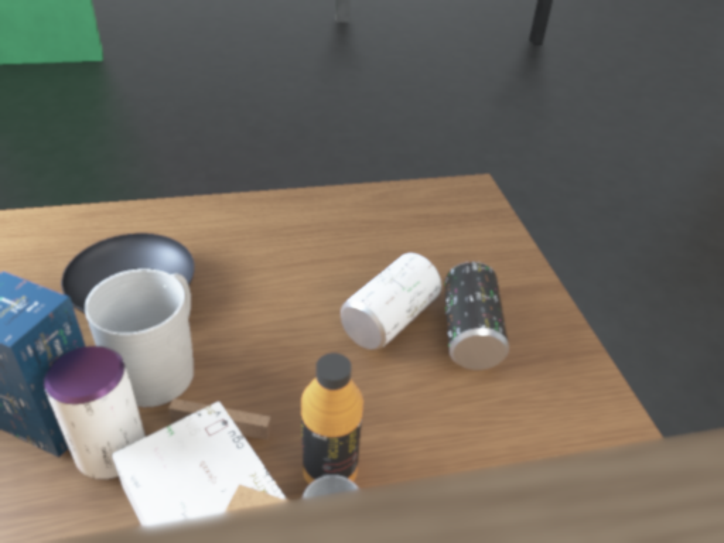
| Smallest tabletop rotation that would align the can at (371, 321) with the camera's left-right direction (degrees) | 52 |
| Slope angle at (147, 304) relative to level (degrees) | 89 |
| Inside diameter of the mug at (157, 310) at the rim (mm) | 90 |
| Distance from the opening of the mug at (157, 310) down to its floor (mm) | 106 |
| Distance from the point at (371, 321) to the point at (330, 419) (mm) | 191 |
